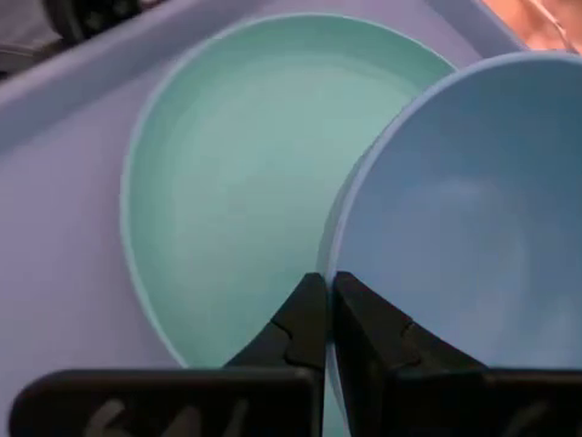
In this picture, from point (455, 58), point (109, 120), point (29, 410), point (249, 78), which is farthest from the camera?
point (455, 58)

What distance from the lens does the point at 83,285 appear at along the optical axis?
0.645 feet

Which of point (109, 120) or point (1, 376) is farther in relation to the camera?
point (109, 120)

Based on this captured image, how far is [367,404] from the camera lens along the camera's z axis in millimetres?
70

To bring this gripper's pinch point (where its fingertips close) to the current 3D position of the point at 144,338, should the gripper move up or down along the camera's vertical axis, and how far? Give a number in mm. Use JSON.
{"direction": "down", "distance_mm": 41}

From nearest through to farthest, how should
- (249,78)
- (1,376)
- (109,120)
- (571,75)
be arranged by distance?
(571,75)
(1,376)
(109,120)
(249,78)

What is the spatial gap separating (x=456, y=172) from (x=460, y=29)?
25.4 centimetres

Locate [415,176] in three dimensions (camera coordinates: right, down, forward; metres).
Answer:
(0.043, -0.014, 0.135)

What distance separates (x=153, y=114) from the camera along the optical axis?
0.708 ft

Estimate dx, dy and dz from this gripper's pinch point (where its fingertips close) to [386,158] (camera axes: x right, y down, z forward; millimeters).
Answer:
(21, -38, 16)

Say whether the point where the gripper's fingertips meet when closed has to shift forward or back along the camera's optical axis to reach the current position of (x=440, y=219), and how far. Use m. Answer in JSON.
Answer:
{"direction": "forward", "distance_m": 0.033}

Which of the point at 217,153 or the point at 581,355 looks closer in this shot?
the point at 581,355

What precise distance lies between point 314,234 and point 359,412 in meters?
0.167

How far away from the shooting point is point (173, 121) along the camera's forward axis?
0.233 metres

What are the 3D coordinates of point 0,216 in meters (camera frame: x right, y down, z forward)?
(-0.148, -0.001, 0.195)

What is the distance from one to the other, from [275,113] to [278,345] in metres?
0.215

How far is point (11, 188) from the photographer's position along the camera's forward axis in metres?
0.201

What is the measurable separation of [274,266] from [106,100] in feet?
0.458

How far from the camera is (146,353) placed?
0.195m

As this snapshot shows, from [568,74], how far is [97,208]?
21.2 cm

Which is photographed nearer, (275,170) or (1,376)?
(1,376)

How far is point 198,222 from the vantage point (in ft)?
0.730

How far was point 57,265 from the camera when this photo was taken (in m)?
0.196

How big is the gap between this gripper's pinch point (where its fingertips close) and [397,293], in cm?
4.1

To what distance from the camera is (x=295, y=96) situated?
0.877 feet

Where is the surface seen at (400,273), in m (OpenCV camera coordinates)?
(0.039, 0.019, 0.138)

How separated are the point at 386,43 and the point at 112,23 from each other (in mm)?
171
